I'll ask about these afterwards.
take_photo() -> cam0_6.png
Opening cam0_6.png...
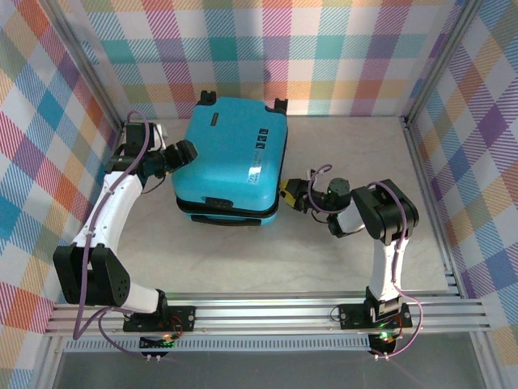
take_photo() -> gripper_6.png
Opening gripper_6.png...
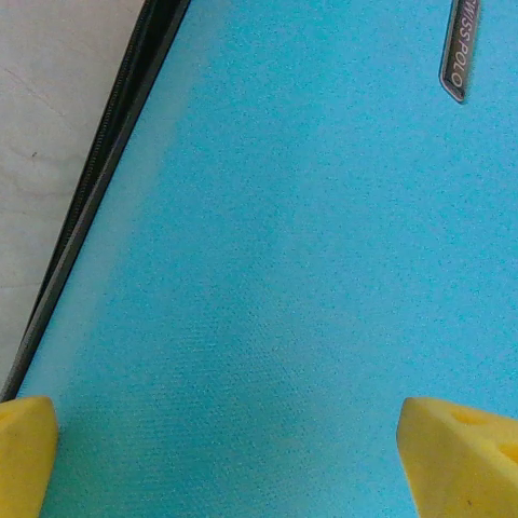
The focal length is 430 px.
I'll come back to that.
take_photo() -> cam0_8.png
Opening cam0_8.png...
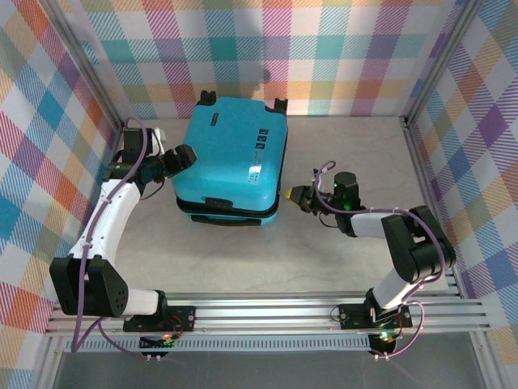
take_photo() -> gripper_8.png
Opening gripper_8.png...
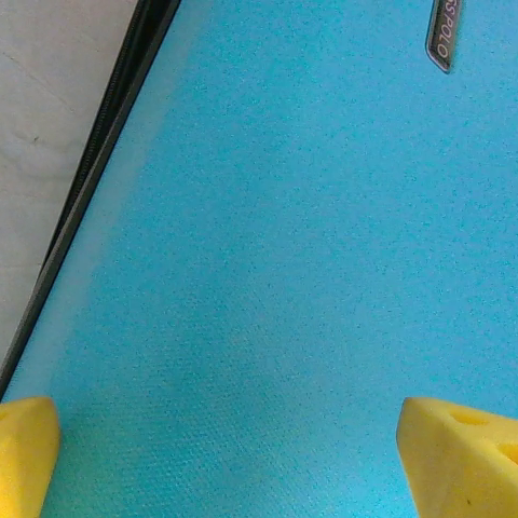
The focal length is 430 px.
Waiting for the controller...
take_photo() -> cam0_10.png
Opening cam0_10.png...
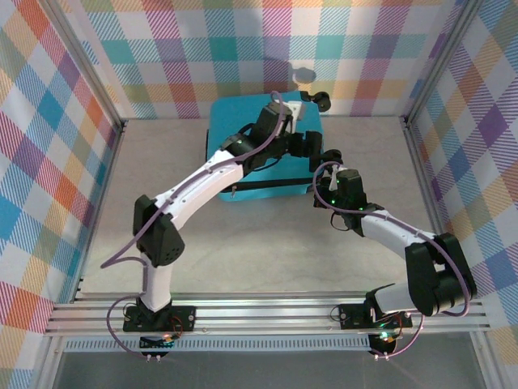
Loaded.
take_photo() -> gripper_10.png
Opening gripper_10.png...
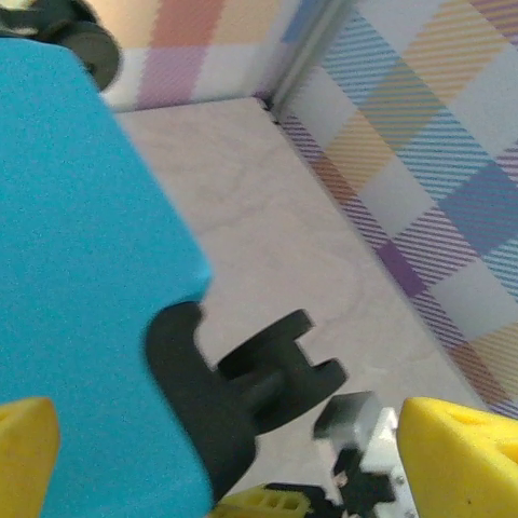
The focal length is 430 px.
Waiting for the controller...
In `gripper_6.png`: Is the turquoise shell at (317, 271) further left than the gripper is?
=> No.
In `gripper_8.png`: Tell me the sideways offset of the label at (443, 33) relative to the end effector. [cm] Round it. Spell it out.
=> Right: nine centimetres.
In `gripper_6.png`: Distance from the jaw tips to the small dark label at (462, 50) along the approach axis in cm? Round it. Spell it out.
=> Eleven centimetres.
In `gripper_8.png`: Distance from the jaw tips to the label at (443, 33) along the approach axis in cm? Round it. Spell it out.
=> Twelve centimetres.
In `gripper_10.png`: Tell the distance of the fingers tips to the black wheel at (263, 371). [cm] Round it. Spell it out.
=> Ten centimetres.
